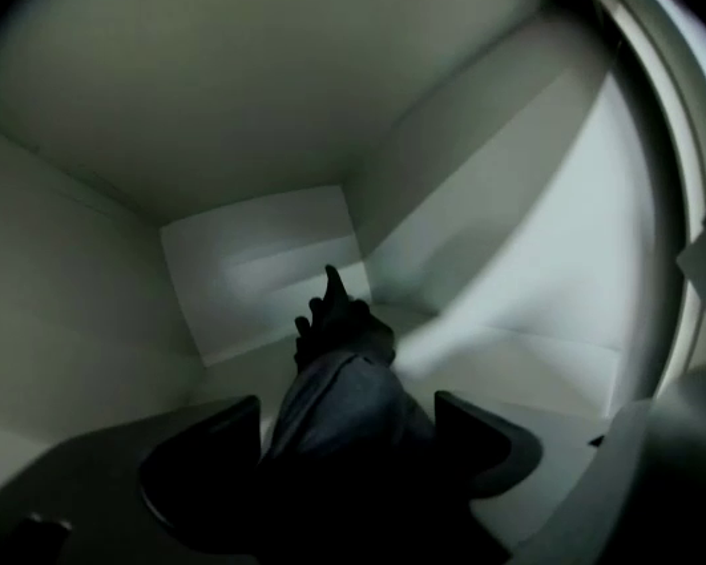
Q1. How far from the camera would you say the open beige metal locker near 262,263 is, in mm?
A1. 285

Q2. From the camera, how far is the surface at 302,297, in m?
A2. 0.311

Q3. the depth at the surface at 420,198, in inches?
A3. 8.3

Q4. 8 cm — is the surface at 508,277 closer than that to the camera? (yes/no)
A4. no

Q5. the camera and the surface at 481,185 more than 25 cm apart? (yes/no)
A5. no

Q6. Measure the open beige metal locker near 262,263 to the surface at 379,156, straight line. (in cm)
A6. 22.3

